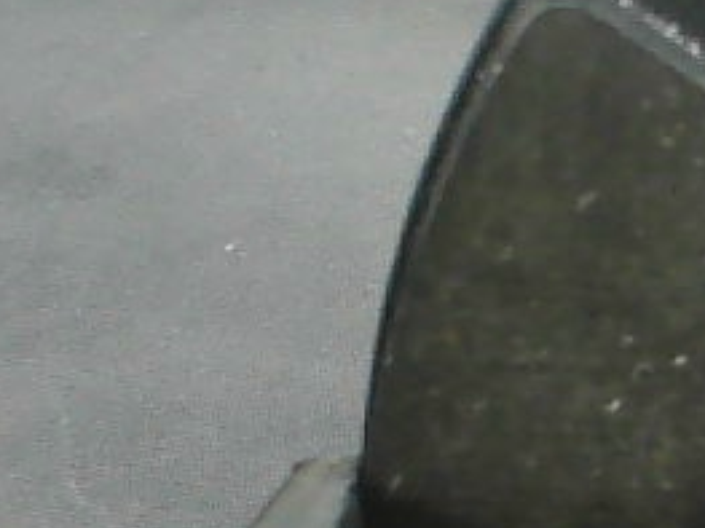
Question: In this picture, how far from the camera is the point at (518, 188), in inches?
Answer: About 4.3 in from the camera.

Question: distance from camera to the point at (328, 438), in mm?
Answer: The depth is 515 mm.

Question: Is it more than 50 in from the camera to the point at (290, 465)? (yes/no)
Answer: No.

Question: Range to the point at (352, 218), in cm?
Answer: 63.2 cm, roughly.

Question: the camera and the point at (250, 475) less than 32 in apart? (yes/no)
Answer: Yes.

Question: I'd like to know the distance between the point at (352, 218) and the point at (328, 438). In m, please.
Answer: My estimate is 0.147 m.

